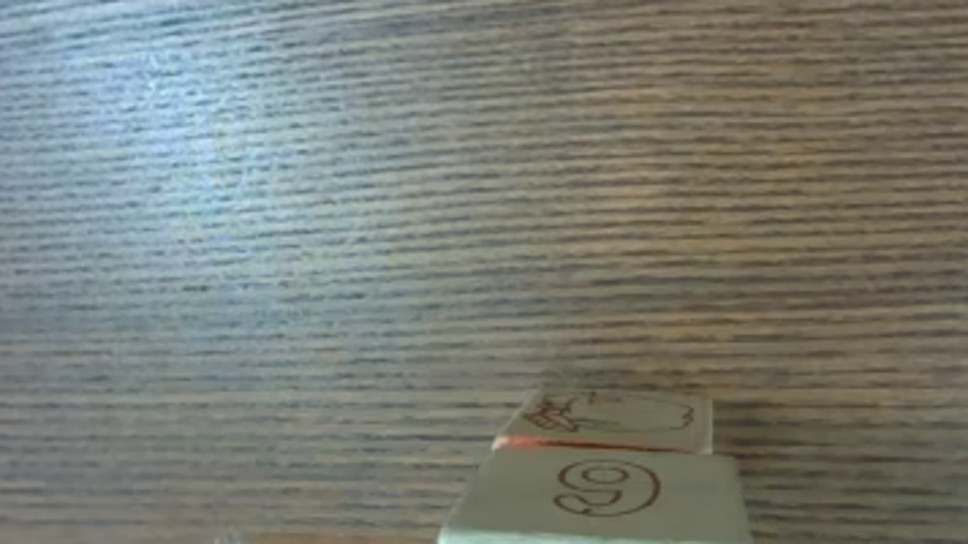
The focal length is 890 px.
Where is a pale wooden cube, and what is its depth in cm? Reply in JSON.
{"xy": [569, 420], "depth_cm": 12.8}
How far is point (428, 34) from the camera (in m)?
0.145
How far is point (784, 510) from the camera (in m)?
0.147
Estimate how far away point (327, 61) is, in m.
0.148
